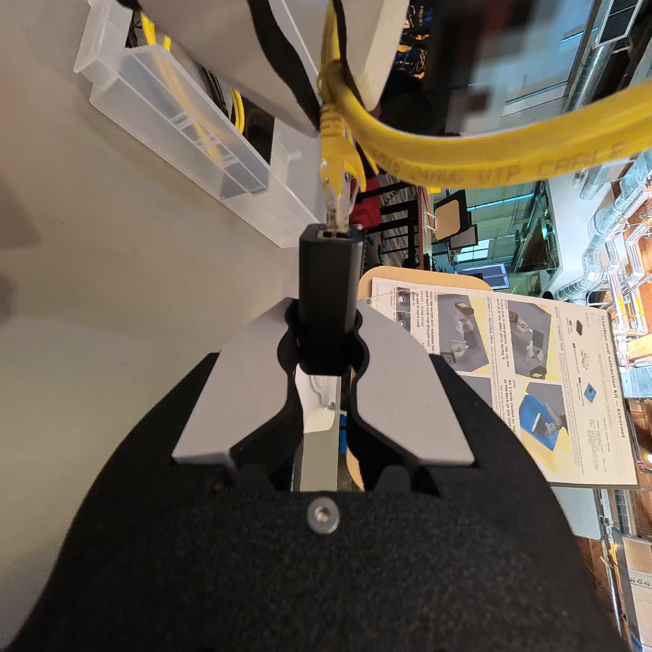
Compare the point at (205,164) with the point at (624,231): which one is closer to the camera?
Pretty sure it's the point at (205,164).
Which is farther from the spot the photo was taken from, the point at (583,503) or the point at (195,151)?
The point at (583,503) is farther.
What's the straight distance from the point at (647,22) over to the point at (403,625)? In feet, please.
Estimated: 20.1 feet.
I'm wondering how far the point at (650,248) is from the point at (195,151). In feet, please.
That's roughly 19.8 feet.
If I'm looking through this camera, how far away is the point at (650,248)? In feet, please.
Somewhere near 12.8 feet.
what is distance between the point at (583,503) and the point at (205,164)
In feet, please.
About 21.0 feet.
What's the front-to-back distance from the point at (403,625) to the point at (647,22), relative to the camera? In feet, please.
Estimated 10.5 feet.
